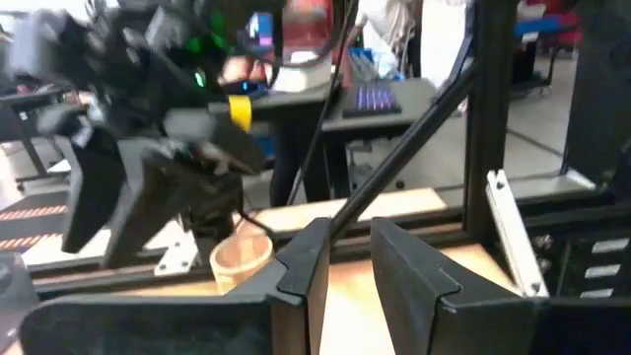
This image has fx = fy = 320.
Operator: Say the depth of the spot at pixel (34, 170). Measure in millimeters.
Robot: Around 3755mm
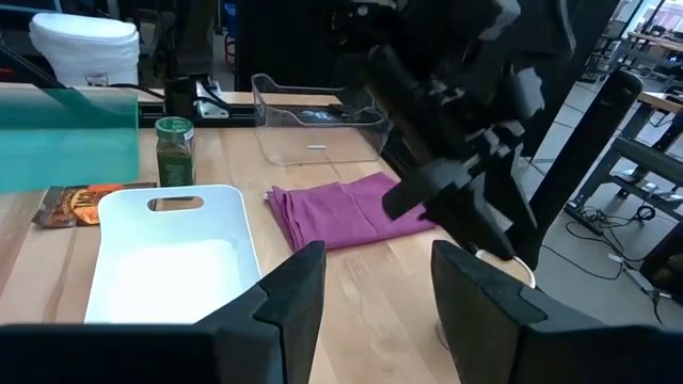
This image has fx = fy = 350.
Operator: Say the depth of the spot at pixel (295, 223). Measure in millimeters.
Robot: Around 461mm
